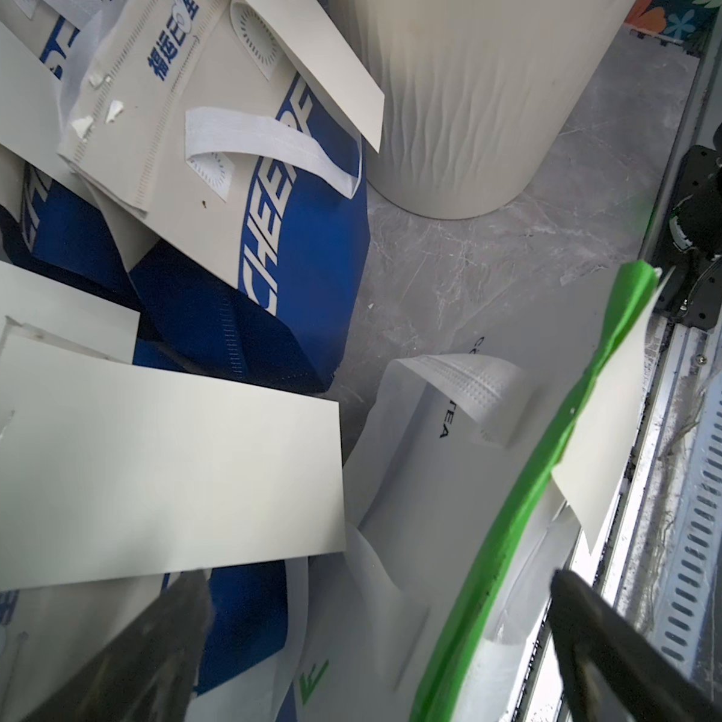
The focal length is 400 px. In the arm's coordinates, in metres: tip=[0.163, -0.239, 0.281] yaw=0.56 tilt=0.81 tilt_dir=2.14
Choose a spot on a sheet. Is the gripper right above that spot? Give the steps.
Sheet: at (135, 472)
Spot straight below the gripper: (393, 536)
Gap right in the picture: about -0.094 m
Gap up in the picture: about 0.031 m
Picture right, in the arm's axes = (cos(yaw), sin(yaw)) = (cos(0.56), sin(0.56)) = (0.847, 0.531)
Picture up, in the arm's axes = (-sin(yaw), cos(yaw)) = (-0.531, 0.847)
Move = gap right * picture right + gap up * picture up = -0.094 * (0.847, 0.531) + 0.031 * (-0.531, 0.847) = (-0.096, -0.024) m
Target = tip + move = (0.163, -0.239) + (-0.096, -0.024) = (0.067, -0.263) m
Length of the move = sqrt((-0.096)^2 + (-0.024)^2) = 0.099 m
Lined up (within 0.02 m)? 0.099 >= 0.02, so no
